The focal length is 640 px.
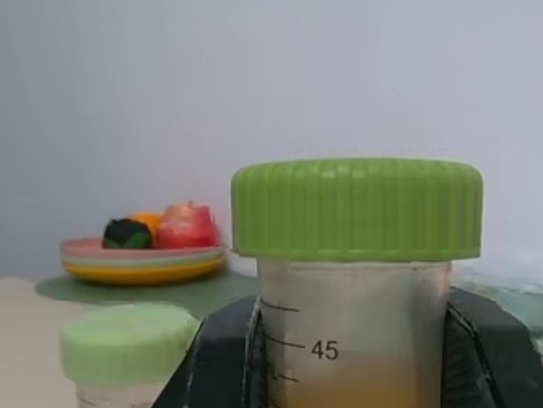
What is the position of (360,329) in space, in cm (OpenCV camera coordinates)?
(1.1, 1.6, 8.0)

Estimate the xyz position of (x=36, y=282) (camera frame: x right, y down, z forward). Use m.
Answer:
(-0.293, 0.098, 0.806)

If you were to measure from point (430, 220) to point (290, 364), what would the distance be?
27mm

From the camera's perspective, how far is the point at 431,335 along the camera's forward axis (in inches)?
3.27

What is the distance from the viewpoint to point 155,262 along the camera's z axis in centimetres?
73.2

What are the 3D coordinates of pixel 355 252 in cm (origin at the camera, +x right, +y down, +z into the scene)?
(1.0, 0.6, 7.7)

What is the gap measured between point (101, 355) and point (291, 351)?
8.3 cm

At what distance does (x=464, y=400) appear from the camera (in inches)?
2.97

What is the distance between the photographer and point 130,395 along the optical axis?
0.509 feet

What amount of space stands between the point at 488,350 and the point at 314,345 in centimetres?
2.2

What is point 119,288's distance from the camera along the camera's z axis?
75.5 cm

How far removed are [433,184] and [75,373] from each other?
0.114 m

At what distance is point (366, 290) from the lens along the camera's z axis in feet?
0.259

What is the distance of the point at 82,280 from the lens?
80.7 centimetres

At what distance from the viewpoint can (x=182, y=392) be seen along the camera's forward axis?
0.232 ft

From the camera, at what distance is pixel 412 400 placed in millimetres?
82
